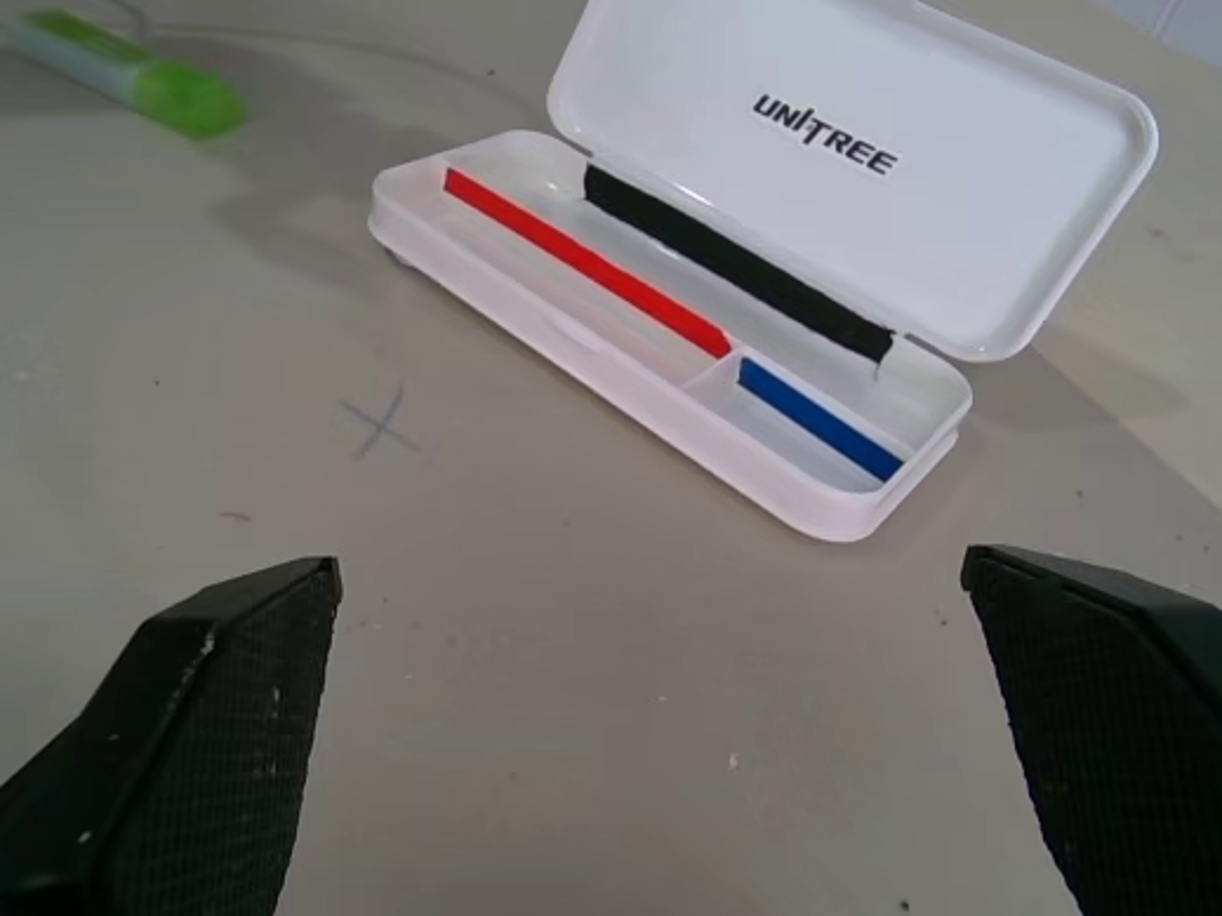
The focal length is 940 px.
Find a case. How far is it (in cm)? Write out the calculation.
Pixel: (761, 274)
Opposite edges: (571, 44), (1018, 350)
Size in the image = √((1018 − 571)² + (350 − 44)²) = 542 px
Actual size ≈ 17.7 cm
Depth = focal length × actual size ÷ size in the image = 940 × 17.7 ÷ 542 = 30.7 cm
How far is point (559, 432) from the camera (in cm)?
24.6
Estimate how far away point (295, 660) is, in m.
0.09
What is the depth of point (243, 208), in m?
0.30
